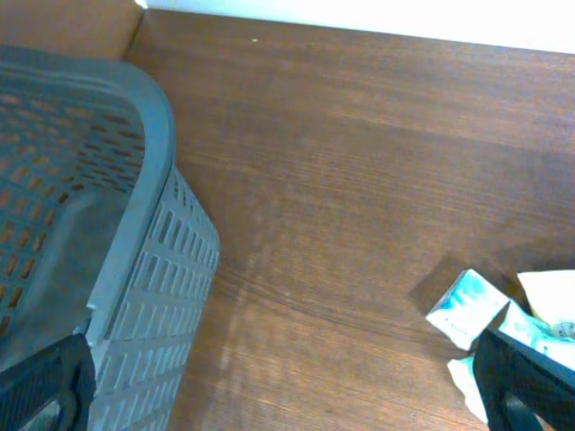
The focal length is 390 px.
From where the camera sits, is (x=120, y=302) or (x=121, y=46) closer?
(x=120, y=302)

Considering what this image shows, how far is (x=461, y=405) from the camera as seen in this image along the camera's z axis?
0.42 m

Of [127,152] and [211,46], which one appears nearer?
[127,152]

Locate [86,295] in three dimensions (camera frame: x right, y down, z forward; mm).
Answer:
(-262, 104, 504)

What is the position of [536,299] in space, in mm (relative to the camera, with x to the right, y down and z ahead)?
(272, 92, 423)

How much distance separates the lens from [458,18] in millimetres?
519

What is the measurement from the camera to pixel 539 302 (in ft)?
1.38

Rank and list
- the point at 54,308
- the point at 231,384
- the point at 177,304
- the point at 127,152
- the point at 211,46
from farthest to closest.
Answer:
the point at 211,46, the point at 54,308, the point at 231,384, the point at 127,152, the point at 177,304

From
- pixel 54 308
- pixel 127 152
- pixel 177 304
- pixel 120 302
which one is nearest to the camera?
pixel 120 302

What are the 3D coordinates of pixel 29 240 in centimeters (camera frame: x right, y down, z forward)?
(-33.1, 3.1, 49.3)

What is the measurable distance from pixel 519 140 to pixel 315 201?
0.27 meters

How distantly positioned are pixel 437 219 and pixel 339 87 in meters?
0.23

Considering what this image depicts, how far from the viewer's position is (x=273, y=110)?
0.56 m

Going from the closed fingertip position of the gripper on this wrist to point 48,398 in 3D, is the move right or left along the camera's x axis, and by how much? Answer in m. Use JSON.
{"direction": "left", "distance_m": 0.048}

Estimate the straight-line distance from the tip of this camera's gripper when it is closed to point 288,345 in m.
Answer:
0.39

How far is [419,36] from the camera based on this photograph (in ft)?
1.85

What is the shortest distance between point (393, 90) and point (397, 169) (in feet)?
0.39

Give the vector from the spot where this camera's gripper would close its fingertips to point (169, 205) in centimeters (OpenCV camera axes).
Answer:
(-8.5, -4.1, 19.0)

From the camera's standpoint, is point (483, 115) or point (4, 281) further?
point (483, 115)

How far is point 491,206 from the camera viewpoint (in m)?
0.48

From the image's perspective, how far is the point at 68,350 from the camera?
87 mm

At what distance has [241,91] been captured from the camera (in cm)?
57.9

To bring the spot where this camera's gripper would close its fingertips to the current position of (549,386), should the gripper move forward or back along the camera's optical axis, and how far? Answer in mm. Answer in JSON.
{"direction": "back", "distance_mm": 26}

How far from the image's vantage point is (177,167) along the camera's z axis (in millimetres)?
555

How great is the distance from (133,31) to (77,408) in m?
0.69

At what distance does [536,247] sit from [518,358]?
44.9cm

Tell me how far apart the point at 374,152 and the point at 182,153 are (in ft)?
0.89
